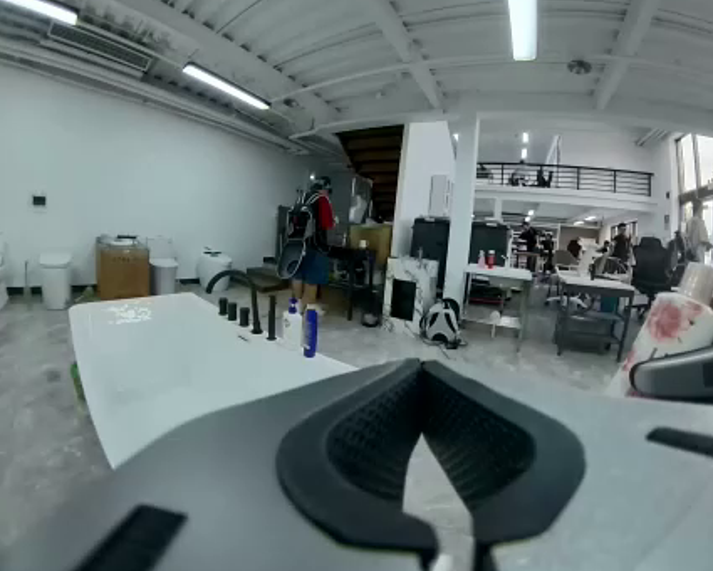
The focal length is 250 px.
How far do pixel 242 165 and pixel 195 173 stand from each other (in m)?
0.859

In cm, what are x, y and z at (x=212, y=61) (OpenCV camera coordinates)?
(-187.5, -244.8, 218.3)

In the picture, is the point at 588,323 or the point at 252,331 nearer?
the point at 252,331

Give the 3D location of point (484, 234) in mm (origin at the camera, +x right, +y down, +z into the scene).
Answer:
(1549, -604, 2768)

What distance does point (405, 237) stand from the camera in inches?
139.19

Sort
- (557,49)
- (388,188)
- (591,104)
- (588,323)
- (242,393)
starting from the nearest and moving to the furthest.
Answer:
(242,393) → (557,49) → (591,104) → (588,323) → (388,188)

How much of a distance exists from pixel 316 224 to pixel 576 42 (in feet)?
10.196

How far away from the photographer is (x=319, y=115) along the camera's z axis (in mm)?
3209

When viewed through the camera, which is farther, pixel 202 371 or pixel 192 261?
pixel 192 261

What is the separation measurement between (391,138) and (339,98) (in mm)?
1059

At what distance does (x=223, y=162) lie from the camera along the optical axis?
148.47 inches

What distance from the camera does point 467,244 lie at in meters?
2.653

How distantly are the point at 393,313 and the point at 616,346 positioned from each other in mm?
2681

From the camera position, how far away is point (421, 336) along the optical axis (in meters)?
2.628

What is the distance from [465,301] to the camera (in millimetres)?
2803

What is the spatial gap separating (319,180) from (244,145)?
230.9 cm

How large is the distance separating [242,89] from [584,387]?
179.32 inches

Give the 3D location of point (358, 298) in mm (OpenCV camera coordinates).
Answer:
(21, 182, 3704)

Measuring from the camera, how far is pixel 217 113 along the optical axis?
3.018 meters

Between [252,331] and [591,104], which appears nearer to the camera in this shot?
[252,331]

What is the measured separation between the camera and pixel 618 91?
125.3 centimetres

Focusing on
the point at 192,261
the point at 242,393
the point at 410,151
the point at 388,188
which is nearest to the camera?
the point at 242,393

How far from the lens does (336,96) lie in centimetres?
297.5
